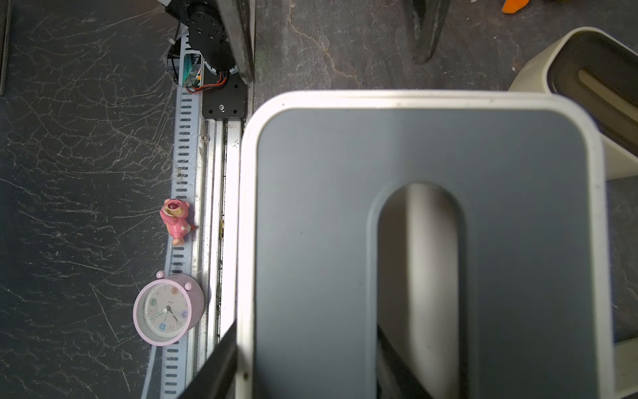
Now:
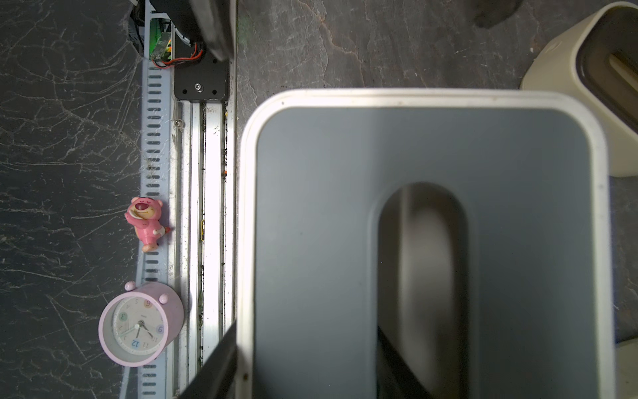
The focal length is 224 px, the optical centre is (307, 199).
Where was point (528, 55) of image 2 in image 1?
[511, 73]
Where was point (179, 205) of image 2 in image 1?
[203, 207]
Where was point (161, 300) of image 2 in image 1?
[187, 287]
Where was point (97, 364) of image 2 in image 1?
[128, 347]
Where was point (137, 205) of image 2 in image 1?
[169, 205]
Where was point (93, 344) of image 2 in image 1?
[126, 328]
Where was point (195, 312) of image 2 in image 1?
[214, 302]
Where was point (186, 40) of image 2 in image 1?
[213, 70]
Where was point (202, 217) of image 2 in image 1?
[222, 218]
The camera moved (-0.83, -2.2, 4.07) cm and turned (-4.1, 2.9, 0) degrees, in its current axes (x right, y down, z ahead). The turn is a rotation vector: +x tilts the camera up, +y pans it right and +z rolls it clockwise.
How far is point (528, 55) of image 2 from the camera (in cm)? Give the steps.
In image 1: (511, 73)
Lens distortion: small, but non-square pixels can throw off triangulation
Depth ≈ 32.7 cm
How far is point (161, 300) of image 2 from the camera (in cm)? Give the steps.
In image 1: (187, 287)
Lens distortion: small, but non-square pixels can throw off triangulation
Depth ≈ 27.2 cm
